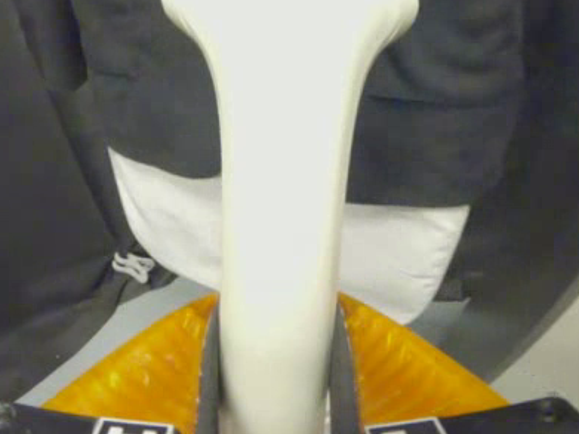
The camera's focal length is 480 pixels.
How far from the camera would you say the spot at (160,385) is?
A) 21.4 cm
B) 98.9 cm
C) 46.0 cm
D) 9.9 cm
D
Estimate depth: the spot at (101,154).
A) 46.4 cm
B) 279.0 cm
C) 153.4 cm
D) 84.3 cm
A
Estimate the real-world distance between the spot at (160,385) and the spot at (0,394).
A) 89.9 cm
B) 26.7 cm
C) 49.0 cm
C
